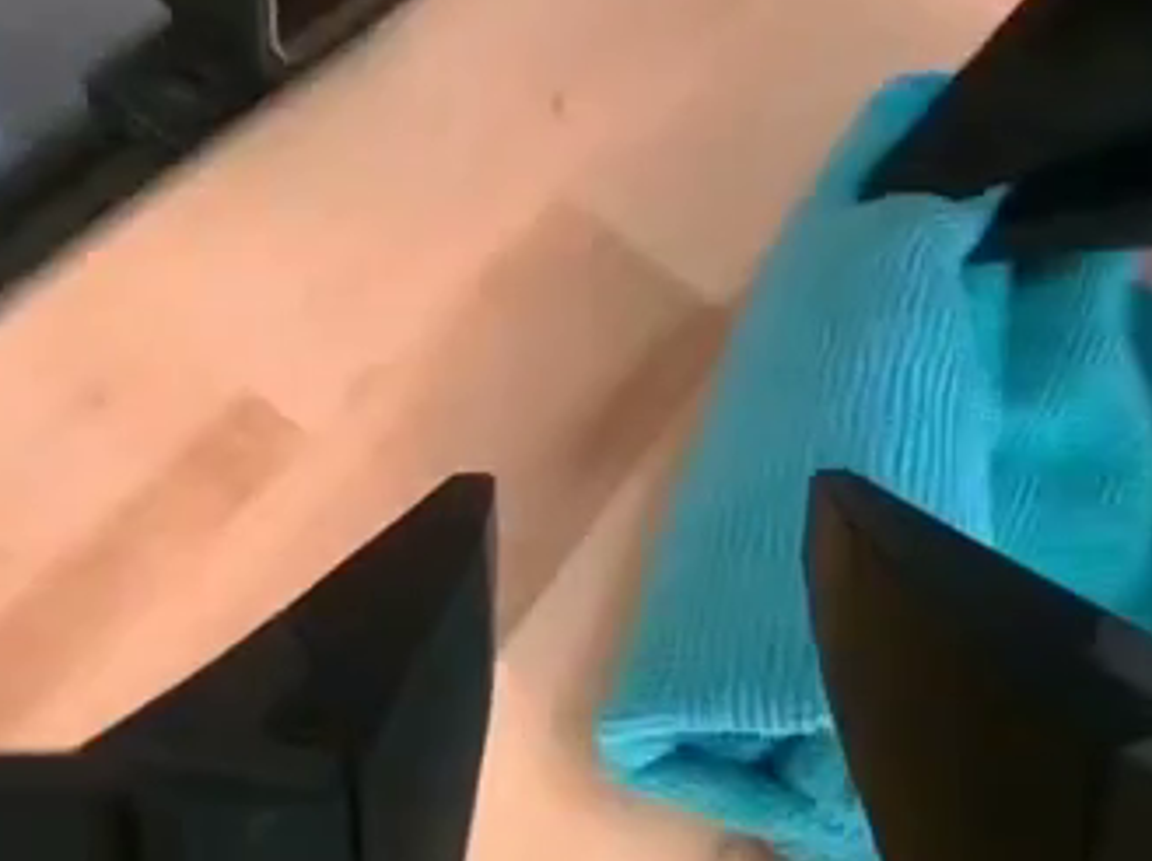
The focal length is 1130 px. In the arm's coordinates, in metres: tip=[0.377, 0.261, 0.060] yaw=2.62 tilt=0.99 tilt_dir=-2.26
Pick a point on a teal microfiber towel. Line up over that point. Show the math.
Teal microfiber towel: pixel (1045, 397)
Going straight down, the gripper lands at: (512, 713)
Gap right in the image ≈ 0.090 m
Gap up in the image ≈ 0.056 m
Image right, in the arm's axes = (cos(yaw), sin(yaw)) = (cos(2.62), sin(2.62)) = (-0.867, 0.498)
Image up, in the arm's axes = (-sin(yaw), cos(yaw)) = (-0.498, -0.867)
Move = gap right * image right + gap up * image up = 0.090 * (-0.867, 0.498) + 0.056 * (-0.498, -0.867) = (-0.106, -0.004) m
Target = tip + move = (0.377, 0.261) + (-0.106, -0.004) = (0.271, 0.257) m
Length of the move = sqrt((-0.106)^2 + (-0.004)^2) = 0.106 m
Lined up before moving (within 0.02 m)? 0.106 >= 0.02, so no
